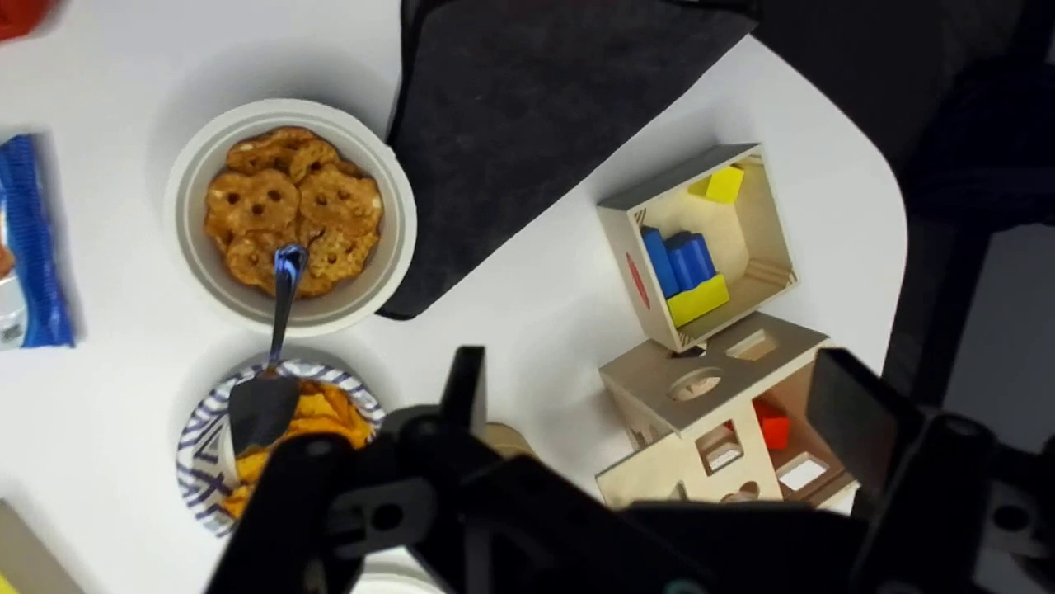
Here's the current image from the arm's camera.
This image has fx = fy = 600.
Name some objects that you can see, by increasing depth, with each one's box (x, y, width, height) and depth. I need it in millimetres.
1. white bowl: [165, 99, 252, 238], 377 mm
2. blue snack bag: [0, 135, 73, 216], 395 mm
3. wooden shape sorter box: [597, 313, 259, 194], 429 mm
4. blue patterned bowl: [176, 360, 209, 177], 439 mm
5. black spatula: [228, 244, 79, 212], 442 mm
6. orange chip: [293, 393, 50, 29], 457 mm
7. orange chip: [321, 384, 32, 40], 459 mm
8. black cloth: [381, 0, 374, 319], 471 mm
9. blue block: [640, 227, 41, 72], 510 mm
10. yellow block: [687, 166, 57, 38], 519 mm
11. blue block: [665, 231, 51, 60], 521 mm
12. yellow block: [667, 274, 62, 54], 534 mm
13. red object: [753, 399, 37, 51], 538 mm
14. wooden shape sorter box: [598, 144, 198, 207], 568 mm

